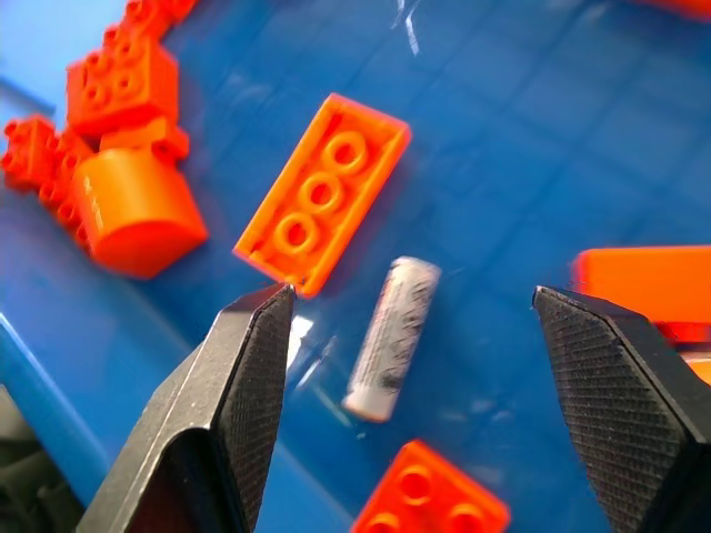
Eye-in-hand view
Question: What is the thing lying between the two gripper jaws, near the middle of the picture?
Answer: It is a small whitish cylinder with dark printing on it, which looks like a battery.

Question: Determine the additional camera distance of the surface at [207, 292] over the silvery battery at [392, 337]. (Unit: millimeters)
Answer: About 31 millimetres.

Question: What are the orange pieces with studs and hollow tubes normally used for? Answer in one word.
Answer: Building

Question: How far apart are the surface at [588, 163] and the silvery battery at [392, 337] in real space, point to point in millimeters?
Answer: About 82 millimetres.

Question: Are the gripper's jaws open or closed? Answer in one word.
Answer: Open

